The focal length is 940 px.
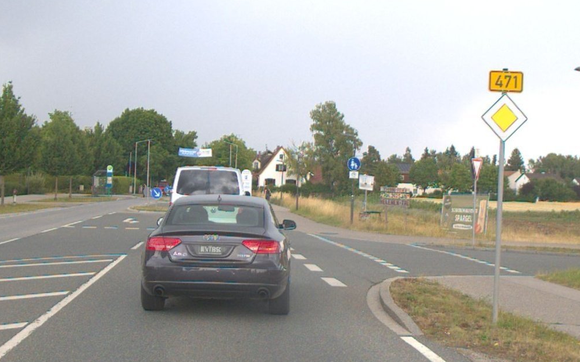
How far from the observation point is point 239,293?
10423 mm

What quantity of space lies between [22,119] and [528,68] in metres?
50.7

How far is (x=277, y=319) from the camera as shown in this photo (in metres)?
10.8

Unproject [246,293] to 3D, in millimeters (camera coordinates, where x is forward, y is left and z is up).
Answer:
(10431, 489, -1197)

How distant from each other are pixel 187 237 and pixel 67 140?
6896 centimetres

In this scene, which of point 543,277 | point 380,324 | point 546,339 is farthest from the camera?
point 543,277

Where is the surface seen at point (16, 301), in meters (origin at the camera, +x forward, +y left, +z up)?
(11.89, 3.52, -1.48)

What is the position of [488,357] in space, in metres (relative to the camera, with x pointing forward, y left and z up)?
(8.91, -1.85, -1.57)

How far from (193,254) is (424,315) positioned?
279cm

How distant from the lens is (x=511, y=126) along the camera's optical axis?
11.5 metres

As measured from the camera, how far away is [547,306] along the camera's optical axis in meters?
14.6

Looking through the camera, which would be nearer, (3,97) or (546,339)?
(546,339)

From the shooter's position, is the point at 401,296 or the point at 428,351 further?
the point at 401,296

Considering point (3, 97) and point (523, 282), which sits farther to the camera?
point (3, 97)

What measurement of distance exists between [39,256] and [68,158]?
58.9 meters

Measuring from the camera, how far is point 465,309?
39.3 ft

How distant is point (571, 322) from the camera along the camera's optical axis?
12739 millimetres

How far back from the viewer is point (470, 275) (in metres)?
20.0

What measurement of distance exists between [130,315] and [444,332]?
3626 mm

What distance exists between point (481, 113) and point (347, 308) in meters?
2.92

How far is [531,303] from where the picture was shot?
1473 cm

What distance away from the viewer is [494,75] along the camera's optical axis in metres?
11.5

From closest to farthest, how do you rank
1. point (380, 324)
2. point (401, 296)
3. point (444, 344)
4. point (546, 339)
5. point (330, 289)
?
point (444, 344) → point (546, 339) → point (380, 324) → point (401, 296) → point (330, 289)
